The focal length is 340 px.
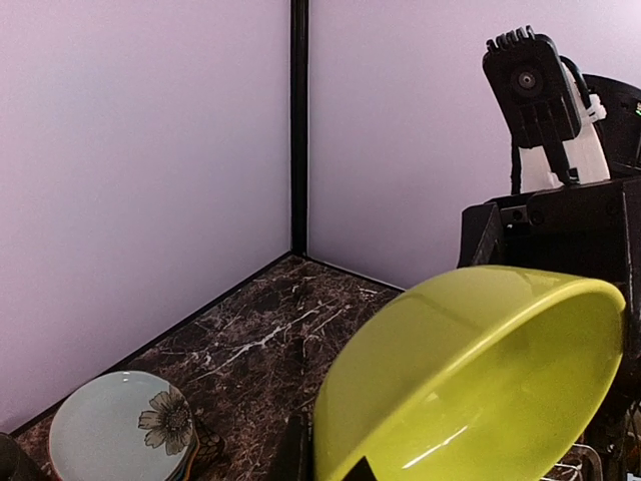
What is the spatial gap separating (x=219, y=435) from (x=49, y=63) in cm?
54.7

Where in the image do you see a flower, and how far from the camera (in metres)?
(167, 422), 0.358 metres

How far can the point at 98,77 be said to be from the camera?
381 millimetres

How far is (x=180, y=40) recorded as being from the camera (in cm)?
47.1

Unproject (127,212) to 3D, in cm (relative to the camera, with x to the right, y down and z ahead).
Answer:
(-29.1, -4.6, 49.0)

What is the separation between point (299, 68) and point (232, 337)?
0.58 m

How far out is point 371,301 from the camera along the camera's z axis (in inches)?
26.79

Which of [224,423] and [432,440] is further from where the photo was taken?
[224,423]

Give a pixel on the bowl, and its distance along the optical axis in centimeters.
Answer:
[471,381], 11.6 centimeters

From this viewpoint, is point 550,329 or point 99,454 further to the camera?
point 99,454

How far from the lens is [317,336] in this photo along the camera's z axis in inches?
23.31

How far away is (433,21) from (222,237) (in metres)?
0.60

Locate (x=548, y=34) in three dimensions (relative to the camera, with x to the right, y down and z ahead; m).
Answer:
(0.405, -0.355, 0.416)

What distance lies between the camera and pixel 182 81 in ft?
1.65

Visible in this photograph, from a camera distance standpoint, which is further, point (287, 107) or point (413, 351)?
point (287, 107)

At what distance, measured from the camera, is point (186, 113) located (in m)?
0.53

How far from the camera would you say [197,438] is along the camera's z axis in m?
0.38

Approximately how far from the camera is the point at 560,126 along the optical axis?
12.1 centimetres

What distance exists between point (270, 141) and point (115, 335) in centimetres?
50.6
